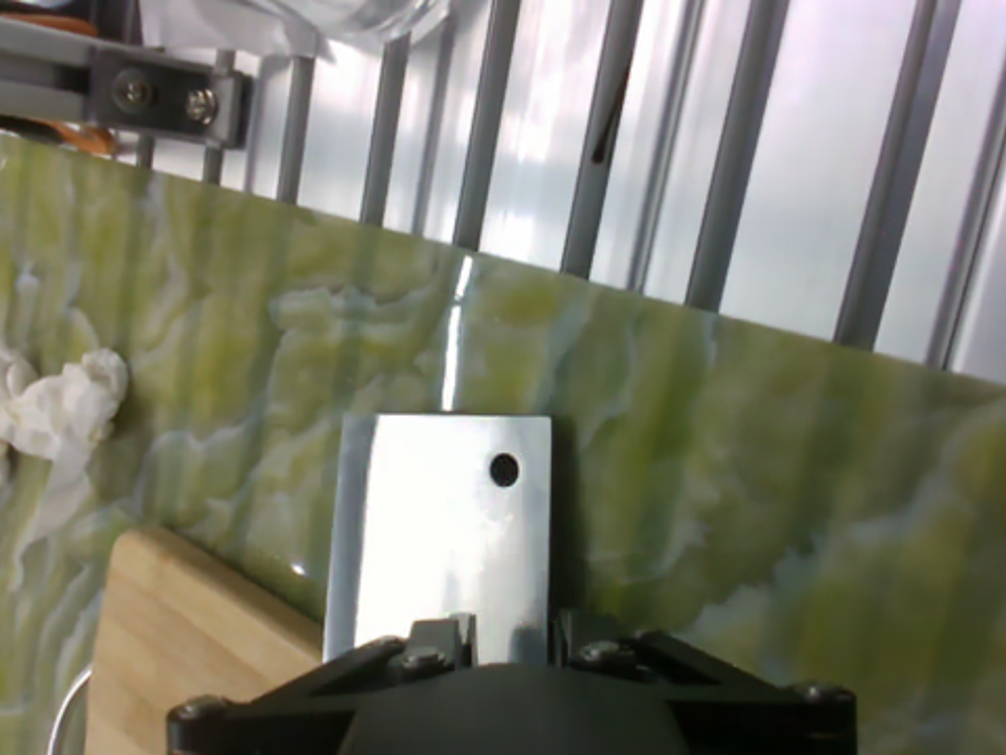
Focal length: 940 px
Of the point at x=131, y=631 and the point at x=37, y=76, the point at x=131, y=631 is lower.
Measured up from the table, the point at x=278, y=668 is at 0.7in.
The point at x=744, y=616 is 0.0in above the table.
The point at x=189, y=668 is 0.7in above the table.
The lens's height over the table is 9.2in.
